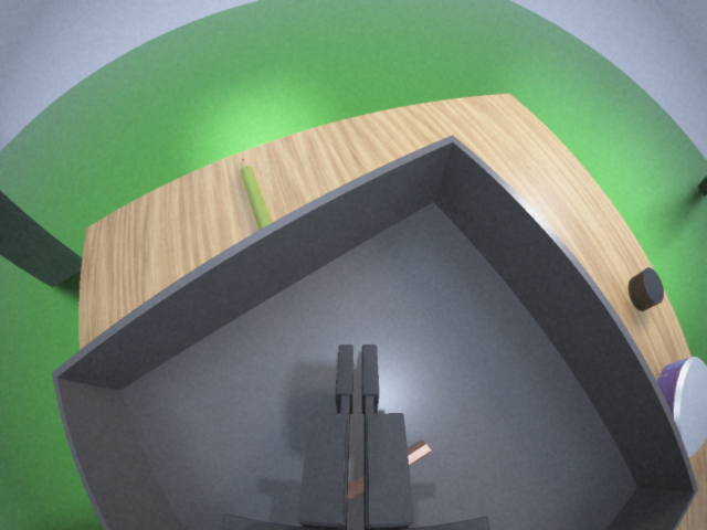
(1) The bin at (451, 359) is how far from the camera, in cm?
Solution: 15.9
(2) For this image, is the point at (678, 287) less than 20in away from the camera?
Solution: nope
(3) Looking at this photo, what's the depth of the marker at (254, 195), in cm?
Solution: 20.4
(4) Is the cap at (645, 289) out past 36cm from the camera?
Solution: nope
